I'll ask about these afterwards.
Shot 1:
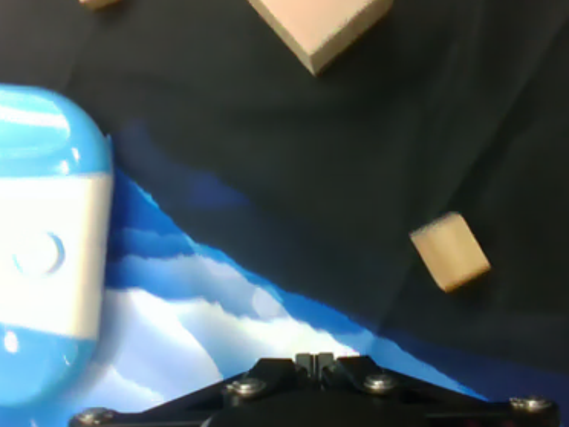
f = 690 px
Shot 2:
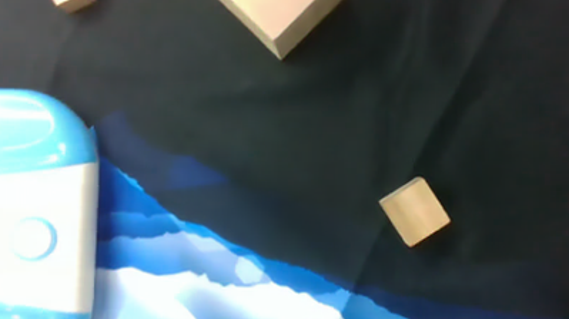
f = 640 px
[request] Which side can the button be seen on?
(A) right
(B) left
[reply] B
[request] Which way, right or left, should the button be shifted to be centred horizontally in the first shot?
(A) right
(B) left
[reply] A
